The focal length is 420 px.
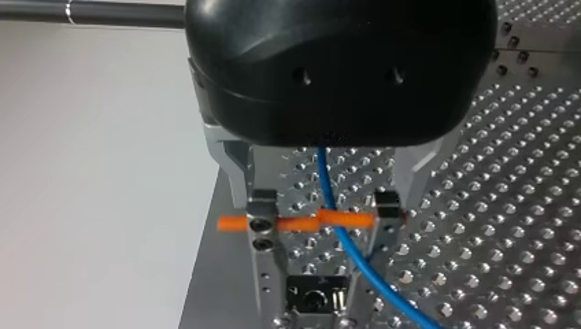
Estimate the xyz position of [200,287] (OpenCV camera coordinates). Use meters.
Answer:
(-0.057, 0.066, 0.253)

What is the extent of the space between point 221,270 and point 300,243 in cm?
5.4

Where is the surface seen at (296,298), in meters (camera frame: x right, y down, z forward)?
(0.000, 0.035, 0.119)

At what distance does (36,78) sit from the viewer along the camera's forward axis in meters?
0.431

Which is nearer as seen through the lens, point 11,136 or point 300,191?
point 300,191

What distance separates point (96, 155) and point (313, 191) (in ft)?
0.608

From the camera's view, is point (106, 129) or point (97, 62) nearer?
point (106, 129)

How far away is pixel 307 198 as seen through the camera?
303 millimetres

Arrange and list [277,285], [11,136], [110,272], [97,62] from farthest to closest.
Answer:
1. [97,62]
2. [11,136]
3. [110,272]
4. [277,285]

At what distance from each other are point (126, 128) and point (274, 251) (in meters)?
0.323

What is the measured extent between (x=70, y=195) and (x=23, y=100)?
0.151 m

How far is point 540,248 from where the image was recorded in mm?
276

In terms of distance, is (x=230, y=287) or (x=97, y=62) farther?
(x=97, y=62)

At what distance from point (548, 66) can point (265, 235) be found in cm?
44.6

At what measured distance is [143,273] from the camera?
0.895ft

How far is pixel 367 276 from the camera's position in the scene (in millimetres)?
92

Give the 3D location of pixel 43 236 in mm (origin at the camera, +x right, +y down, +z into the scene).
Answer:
(-177, 41, 293)

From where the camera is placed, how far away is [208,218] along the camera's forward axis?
0.289 metres

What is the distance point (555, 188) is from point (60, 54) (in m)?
0.509

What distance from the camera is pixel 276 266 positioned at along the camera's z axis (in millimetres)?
94

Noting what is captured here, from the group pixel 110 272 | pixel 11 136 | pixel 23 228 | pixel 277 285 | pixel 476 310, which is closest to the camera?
pixel 277 285

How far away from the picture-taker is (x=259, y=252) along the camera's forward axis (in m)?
0.090

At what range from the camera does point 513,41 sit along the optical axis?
17.68 inches
